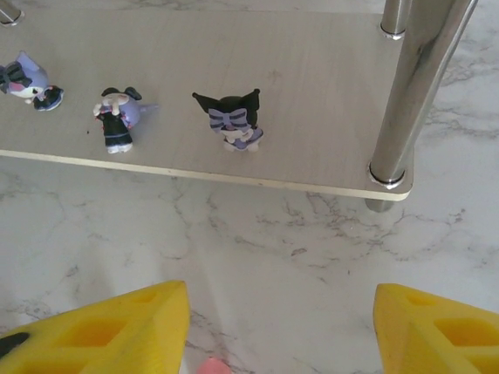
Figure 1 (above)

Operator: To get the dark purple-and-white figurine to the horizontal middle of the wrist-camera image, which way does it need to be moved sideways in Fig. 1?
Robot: right
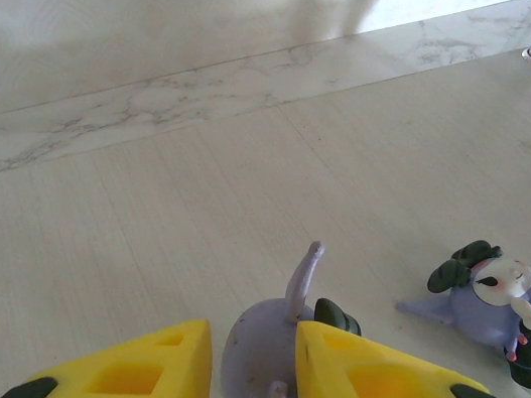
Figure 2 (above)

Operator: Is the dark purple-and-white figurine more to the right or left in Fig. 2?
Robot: right
